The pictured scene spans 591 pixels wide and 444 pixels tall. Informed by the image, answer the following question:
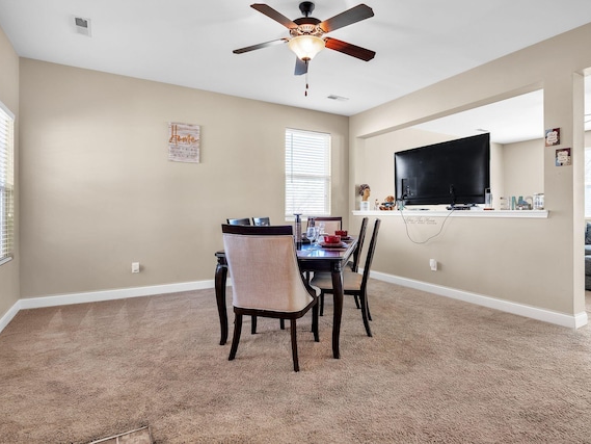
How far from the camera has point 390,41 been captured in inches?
117

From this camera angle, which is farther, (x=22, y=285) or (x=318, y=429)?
(x=22, y=285)

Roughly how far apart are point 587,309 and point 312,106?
4.13 meters

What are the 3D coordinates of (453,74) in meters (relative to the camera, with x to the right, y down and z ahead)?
(1.78, -1.66, 3.66)

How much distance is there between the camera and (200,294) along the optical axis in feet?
12.9

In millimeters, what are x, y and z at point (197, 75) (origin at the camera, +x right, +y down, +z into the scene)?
(-1122, -1685, 3740)

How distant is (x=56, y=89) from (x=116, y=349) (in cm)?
285

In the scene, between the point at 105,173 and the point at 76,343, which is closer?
the point at 76,343

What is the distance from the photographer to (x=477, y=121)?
574 cm

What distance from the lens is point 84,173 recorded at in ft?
11.8

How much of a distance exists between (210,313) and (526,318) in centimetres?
303

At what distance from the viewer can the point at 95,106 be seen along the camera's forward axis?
3617mm

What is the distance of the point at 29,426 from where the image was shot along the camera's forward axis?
1513 mm

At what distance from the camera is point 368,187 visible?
5.28 meters

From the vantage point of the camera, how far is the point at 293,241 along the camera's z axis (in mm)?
1901

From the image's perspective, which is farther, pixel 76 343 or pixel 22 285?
pixel 22 285

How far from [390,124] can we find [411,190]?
3.27ft

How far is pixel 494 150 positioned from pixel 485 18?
6.00 m

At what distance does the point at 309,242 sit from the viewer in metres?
2.88

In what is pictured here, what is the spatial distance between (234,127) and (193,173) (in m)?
0.85

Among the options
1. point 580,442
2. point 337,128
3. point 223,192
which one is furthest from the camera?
point 337,128

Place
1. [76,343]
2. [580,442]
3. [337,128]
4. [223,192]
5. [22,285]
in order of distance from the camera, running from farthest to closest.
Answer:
[337,128] > [223,192] > [22,285] > [76,343] > [580,442]

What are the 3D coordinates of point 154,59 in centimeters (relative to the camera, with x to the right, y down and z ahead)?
(-146, -167, 335)
